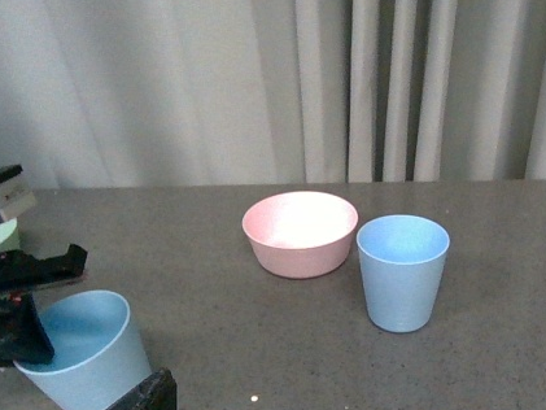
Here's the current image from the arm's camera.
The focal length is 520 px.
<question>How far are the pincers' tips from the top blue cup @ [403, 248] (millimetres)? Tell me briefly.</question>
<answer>From the end effector fingertips to the top blue cup @ [403, 248] it is 373mm.</answer>
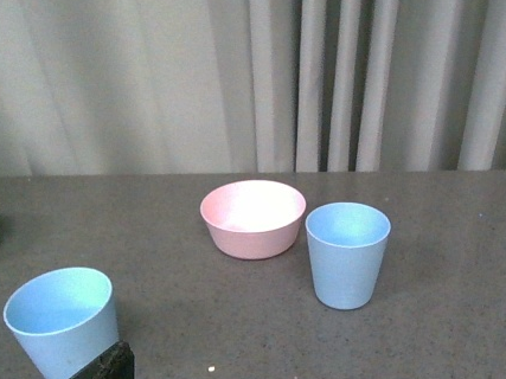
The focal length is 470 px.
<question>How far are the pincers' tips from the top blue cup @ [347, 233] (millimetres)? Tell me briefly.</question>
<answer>From the end effector fingertips to the top blue cup @ [347, 233] it is 372mm.</answer>
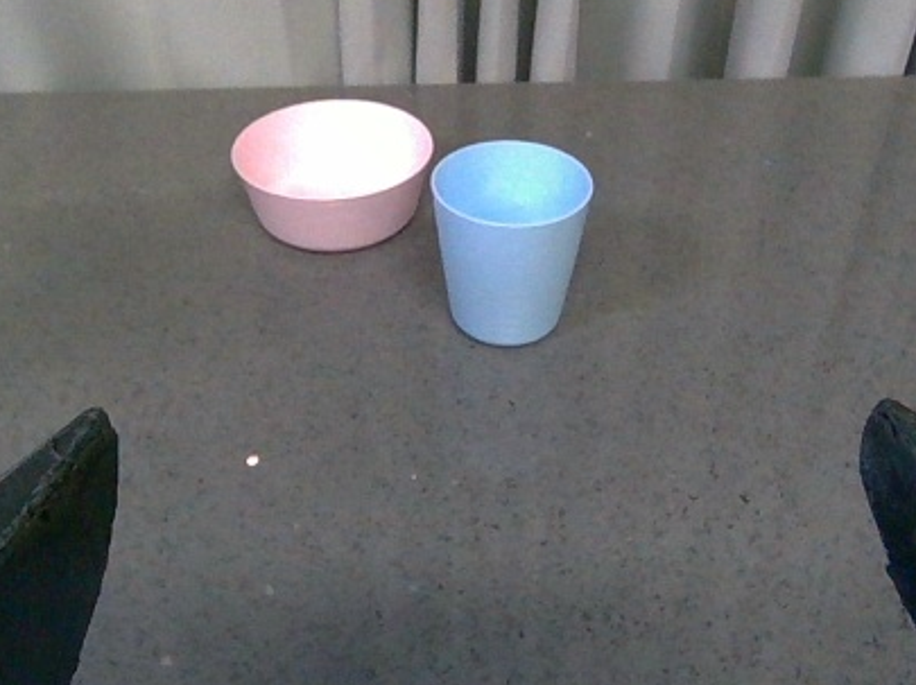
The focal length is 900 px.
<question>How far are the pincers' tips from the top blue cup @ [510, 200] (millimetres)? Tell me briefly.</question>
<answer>From the end effector fingertips to the top blue cup @ [510, 200] it is 373mm.</answer>
